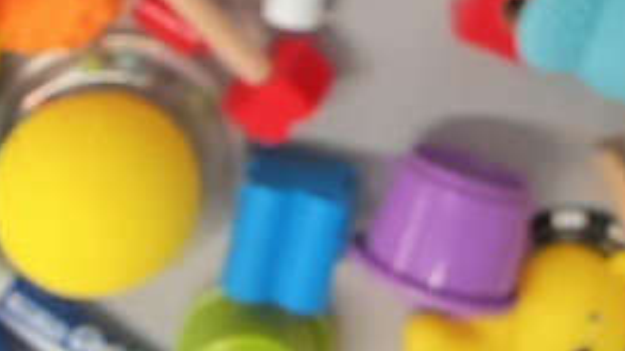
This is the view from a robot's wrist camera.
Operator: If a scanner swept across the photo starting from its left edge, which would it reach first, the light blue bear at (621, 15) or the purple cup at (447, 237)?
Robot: The purple cup.
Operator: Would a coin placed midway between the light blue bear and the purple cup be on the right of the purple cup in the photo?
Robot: Yes.
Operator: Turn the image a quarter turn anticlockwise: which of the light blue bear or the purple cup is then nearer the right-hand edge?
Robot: The purple cup.
